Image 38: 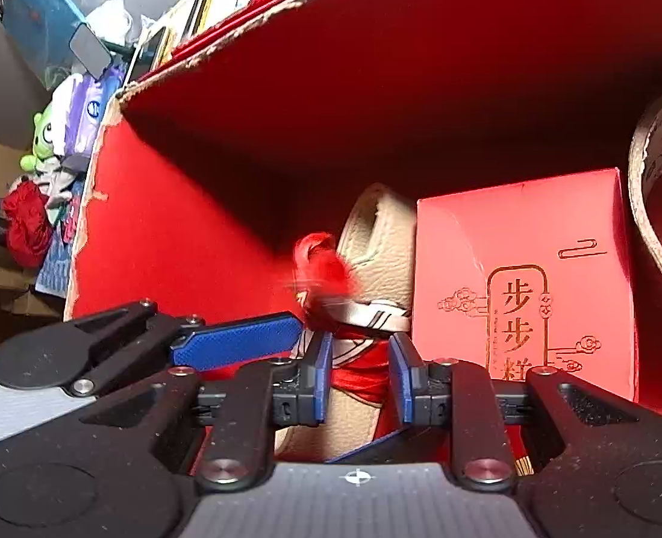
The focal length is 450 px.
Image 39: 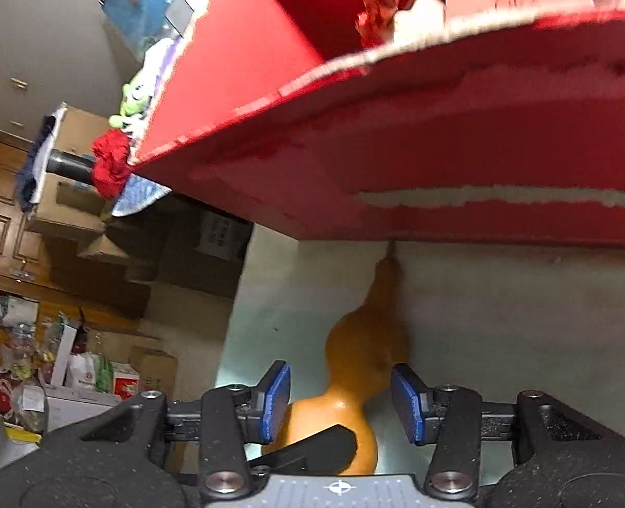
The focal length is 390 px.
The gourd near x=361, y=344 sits 17.2 centimeters from the camera.
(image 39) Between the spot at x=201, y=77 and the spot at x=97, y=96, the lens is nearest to the spot at x=201, y=77.
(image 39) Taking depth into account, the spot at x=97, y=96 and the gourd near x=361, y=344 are 145.5 centimeters apart.
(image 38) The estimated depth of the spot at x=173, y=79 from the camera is 15.9 centimeters.
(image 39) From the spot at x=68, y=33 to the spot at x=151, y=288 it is 179.3 centimeters.
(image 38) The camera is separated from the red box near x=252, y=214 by 25.3 centimeters.
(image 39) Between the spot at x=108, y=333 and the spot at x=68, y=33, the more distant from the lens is the spot at x=108, y=333.
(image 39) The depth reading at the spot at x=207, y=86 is 22.0 centimeters.
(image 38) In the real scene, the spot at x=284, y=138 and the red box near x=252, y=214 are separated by 5.9 centimeters, point to point.
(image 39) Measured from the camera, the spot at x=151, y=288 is 236.9 centimeters away.
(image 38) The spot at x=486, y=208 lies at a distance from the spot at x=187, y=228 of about 14.7 centimeters.
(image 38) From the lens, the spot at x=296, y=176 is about 25.7 centimeters away.
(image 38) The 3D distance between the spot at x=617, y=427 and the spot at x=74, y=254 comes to 19.8 centimeters.
